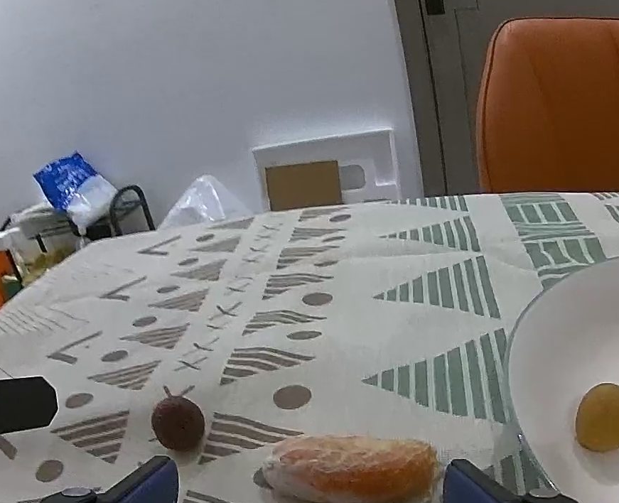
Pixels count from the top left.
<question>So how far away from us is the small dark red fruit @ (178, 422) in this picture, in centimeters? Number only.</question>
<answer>23.0</answer>
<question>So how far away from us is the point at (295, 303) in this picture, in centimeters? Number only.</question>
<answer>33.7</answer>
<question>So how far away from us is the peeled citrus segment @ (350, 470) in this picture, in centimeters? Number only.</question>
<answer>18.3</answer>
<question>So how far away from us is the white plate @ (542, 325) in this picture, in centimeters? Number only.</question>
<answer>21.5</answer>
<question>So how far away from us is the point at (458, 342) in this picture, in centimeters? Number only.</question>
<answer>26.6</answer>
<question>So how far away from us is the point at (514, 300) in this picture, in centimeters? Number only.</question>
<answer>28.9</answer>
